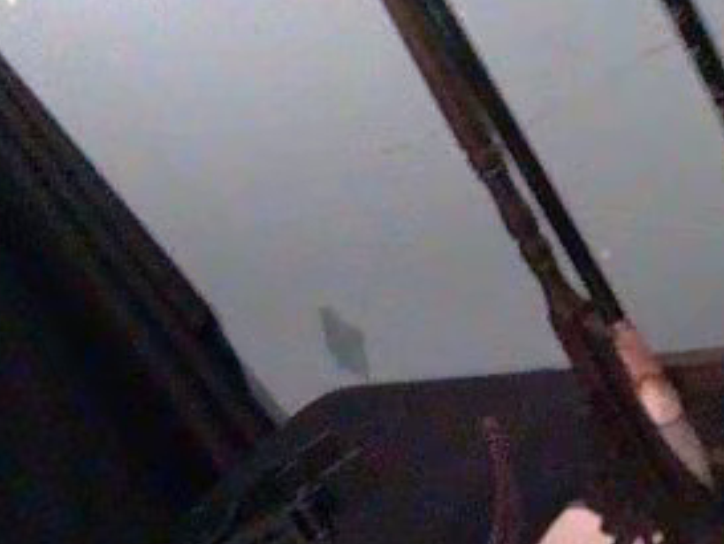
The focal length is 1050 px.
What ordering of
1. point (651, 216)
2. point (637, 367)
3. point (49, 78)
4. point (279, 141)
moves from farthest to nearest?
point (49, 78) > point (279, 141) > point (651, 216) > point (637, 367)

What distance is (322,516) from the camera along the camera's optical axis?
0.378 metres

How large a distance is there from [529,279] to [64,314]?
0.510 m

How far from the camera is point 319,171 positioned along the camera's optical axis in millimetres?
772

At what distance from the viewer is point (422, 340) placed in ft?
2.679

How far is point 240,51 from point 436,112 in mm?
176

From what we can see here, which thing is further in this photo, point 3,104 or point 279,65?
point 3,104

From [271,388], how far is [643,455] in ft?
2.267

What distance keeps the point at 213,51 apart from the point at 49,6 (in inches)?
7.97

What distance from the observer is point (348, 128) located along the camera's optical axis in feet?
2.349

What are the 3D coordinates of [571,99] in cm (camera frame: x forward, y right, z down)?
(56.7, 11.4, -9.3)

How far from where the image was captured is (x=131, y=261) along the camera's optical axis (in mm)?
1024

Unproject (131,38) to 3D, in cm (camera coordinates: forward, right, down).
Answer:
(83.6, -17.9, -18.1)

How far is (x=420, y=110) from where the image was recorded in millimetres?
655

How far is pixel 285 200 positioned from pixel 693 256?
1.165ft

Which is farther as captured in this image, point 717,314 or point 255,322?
point 255,322

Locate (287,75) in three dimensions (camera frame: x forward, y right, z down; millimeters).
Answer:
(728, -50, -134)

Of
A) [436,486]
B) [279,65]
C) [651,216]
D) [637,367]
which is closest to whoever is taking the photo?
[637,367]

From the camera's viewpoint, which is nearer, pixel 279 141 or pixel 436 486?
pixel 436 486

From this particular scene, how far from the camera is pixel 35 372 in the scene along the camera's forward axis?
3.228 ft

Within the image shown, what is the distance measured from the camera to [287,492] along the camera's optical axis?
1.283 ft

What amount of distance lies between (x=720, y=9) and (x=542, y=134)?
0.468ft

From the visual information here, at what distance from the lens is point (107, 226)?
1.017m
